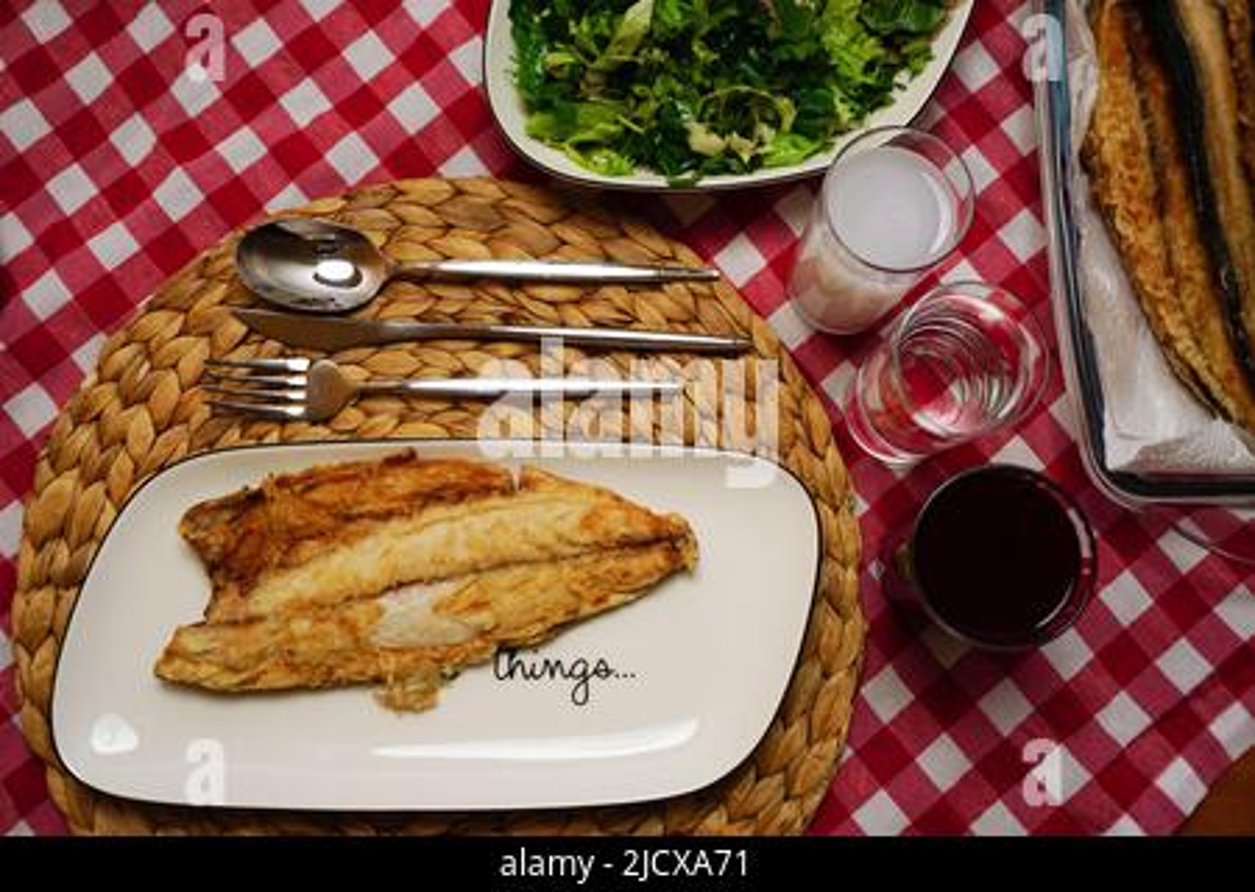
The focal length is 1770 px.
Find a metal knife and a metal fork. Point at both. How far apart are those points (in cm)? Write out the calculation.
Metal knife: pixel (469, 330), depth ≈ 78.4 cm
Metal fork: pixel (341, 391), depth ≈ 77.4 cm
Gap across the image ≈ 6.2 cm
Depth gap = 78.4 − 77.4 = 1.0 cm
Distance = √(gap across the image² + depth gap²) = √(6.2² + 1.0²) = 6.3 cm
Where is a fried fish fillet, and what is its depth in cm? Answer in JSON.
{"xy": [419, 625], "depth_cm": 75.3}
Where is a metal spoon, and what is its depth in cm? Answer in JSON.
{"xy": [363, 268], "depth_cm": 78.9}
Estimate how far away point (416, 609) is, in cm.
75.2
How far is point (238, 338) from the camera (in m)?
0.787
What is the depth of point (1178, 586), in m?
0.813
